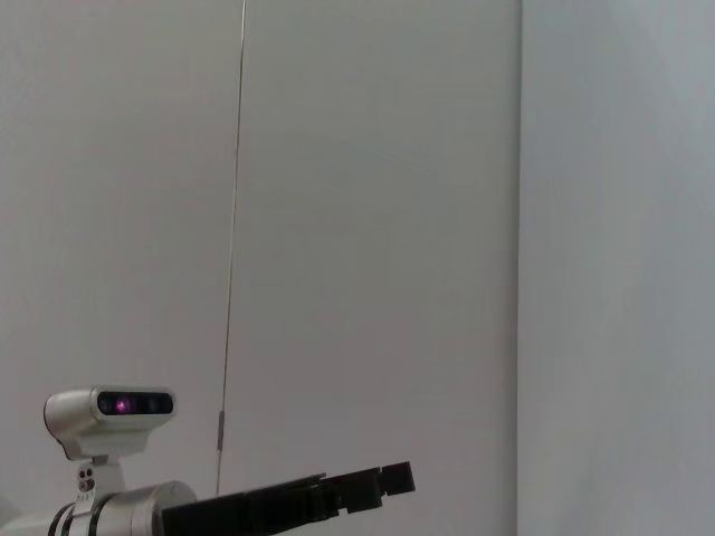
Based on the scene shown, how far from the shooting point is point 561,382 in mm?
782

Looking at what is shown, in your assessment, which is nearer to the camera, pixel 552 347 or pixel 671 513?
pixel 671 513

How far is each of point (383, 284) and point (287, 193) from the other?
15.8cm

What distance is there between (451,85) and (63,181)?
458 mm

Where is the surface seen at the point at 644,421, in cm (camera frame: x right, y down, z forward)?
(26.8, 14.6, 65.6)

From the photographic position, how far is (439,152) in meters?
0.83

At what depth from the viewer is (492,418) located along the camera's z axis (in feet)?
2.81

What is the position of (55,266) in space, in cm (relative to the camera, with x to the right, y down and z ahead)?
(-32.5, -0.4, 71.6)

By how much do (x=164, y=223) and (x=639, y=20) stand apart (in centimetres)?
52.0

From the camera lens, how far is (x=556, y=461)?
0.79 meters

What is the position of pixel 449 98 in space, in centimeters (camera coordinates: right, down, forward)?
(10.3, -21.0, 83.0)

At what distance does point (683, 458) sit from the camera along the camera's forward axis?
607mm

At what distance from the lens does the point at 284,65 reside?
78.9 centimetres

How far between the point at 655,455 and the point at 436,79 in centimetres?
48.2

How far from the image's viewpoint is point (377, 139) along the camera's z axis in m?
0.82

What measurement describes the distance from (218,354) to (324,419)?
0.15 meters

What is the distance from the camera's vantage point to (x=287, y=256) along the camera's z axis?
787 millimetres

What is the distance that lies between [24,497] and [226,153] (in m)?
0.42

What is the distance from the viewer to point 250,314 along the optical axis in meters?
0.77
